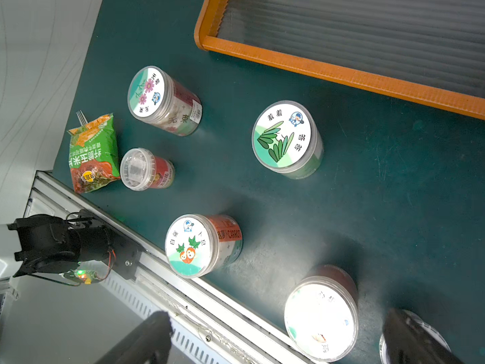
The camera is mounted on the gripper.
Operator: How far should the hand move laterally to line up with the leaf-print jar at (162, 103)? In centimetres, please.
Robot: Left by 18.0 cm
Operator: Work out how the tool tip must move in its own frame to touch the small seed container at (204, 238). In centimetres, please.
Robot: Left by 9.8 cm, down by 10.0 cm, forward by 19.3 cm
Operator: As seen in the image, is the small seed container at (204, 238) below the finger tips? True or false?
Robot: False
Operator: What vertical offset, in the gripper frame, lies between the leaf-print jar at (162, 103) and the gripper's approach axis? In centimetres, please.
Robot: Up by 5.1 cm
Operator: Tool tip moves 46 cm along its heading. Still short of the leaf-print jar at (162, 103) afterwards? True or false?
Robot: False
